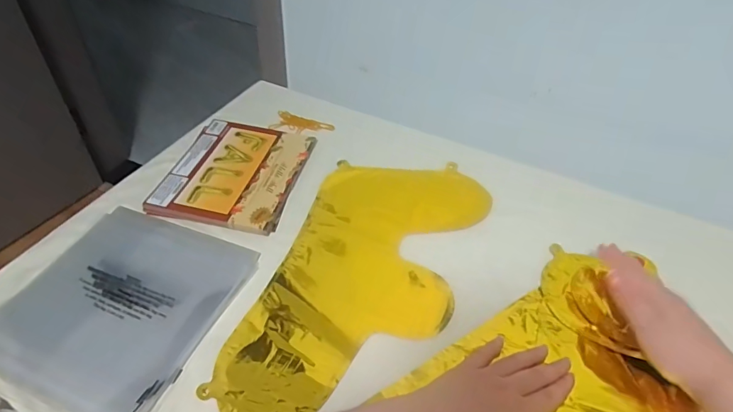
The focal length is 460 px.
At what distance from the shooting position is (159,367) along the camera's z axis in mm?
419

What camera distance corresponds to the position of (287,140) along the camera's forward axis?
675 mm

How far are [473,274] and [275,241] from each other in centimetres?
23.8

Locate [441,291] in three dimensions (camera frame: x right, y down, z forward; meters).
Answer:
(0.080, 0.092, 0.491)

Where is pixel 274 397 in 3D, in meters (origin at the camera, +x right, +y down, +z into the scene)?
(-0.084, 0.175, 0.412)

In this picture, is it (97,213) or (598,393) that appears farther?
(97,213)

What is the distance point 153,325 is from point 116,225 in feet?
0.531

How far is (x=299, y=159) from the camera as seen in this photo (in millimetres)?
645

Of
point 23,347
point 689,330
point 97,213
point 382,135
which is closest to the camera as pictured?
point 689,330

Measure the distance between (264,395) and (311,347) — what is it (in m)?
0.063

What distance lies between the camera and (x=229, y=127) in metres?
0.695

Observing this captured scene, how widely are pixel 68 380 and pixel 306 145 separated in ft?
1.319

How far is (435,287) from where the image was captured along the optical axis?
495mm

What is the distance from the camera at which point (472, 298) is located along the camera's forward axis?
51.2cm

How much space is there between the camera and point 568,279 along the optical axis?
0.524 m

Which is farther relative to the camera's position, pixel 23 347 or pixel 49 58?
pixel 49 58

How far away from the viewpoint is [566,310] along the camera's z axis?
1.622ft

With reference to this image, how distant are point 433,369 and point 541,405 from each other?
9.7 cm

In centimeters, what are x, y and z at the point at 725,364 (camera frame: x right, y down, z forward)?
(28.5, 12.6, 36.9)

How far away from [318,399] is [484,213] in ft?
1.050

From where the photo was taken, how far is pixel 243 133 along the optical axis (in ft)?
2.263

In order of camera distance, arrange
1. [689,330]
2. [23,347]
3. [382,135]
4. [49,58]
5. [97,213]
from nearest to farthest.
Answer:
[689,330] < [23,347] < [97,213] < [382,135] < [49,58]

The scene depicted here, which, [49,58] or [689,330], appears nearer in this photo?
[689,330]
